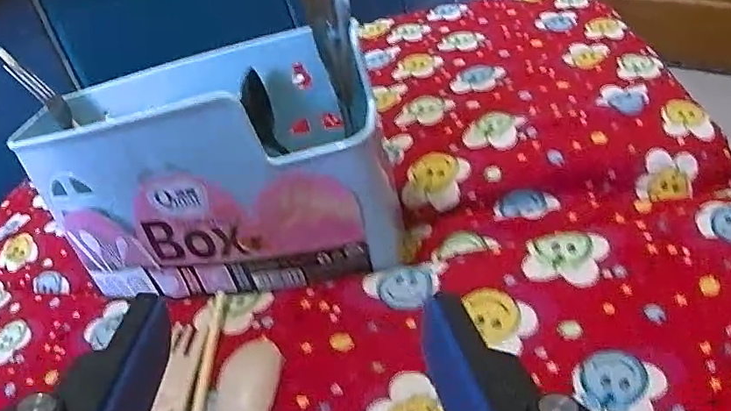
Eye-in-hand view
Which side of the beige spoon near [250, 374] do I nudge, right or left, so it ends up closer to the middle of the image? Return JSON. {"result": "left"}
Which way should the camera pan to bring the beige spoon near [250, 374] to the centre of the view, left or right? Return JSON. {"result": "left"}
